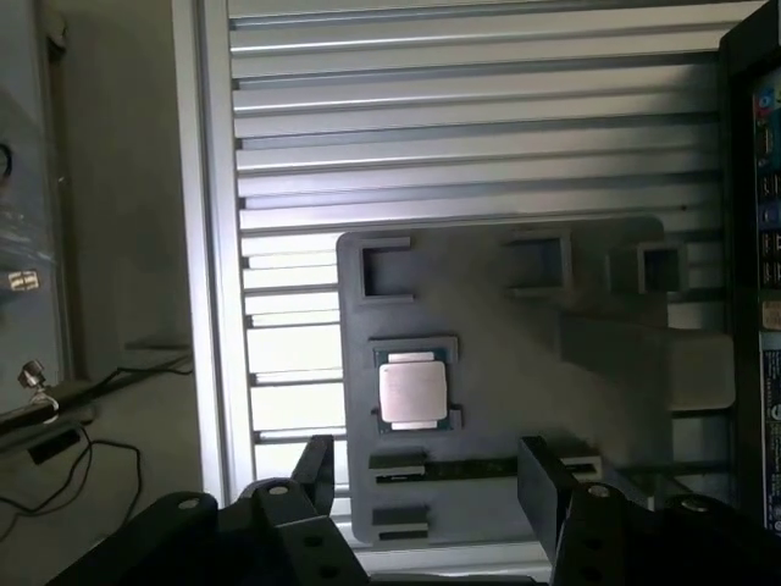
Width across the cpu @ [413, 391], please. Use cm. 4.3 cm
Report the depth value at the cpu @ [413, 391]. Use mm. 300 mm
